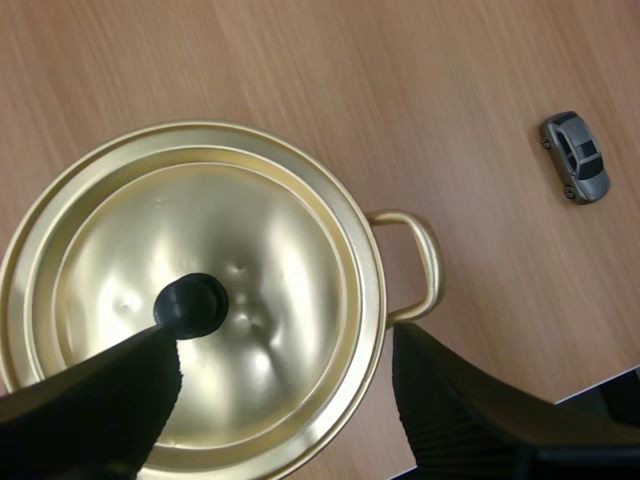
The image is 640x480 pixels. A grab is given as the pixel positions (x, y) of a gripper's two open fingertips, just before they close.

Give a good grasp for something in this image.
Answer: [[538, 109], [597, 212]]

